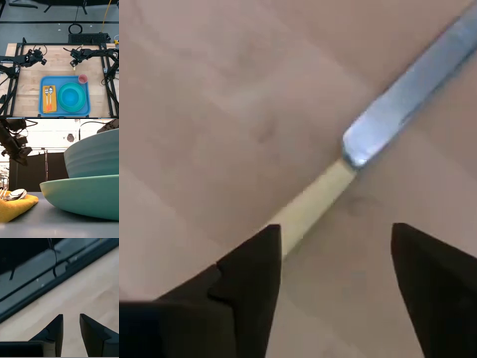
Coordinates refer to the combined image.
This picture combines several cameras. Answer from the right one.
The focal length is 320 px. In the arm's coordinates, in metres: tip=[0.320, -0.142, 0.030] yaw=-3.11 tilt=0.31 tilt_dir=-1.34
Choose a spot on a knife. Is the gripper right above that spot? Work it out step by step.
Knife: at (402, 100)
Spot straight below the gripper: (333, 217)
Error right in the image ≈ 0.030 m
Error up in the image ≈ 0.052 m
Image right, in the arm's axes = (cos(yaw), sin(yaw)) = (cos(-3.11), sin(-3.11)) = (-1.000, -0.032)
Image up, in the arm's axes = (-sin(yaw), cos(yaw)) = (0.032, -1.000)
Move = error right · image right + error up · image up = 0.030 · (-1.000, -0.032) + 0.052 · (0.032, -1.000) = (-0.028, -0.053) m
New position = tip + move = (0.320, -0.142) + (-0.028, -0.053) = (0.292, -0.195) m
Distance to move = √((-0.028)² + (-0.053)²) = 0.060 m
Lined up (within 0.02 m)? 0.060 ≥ 0.02, so no
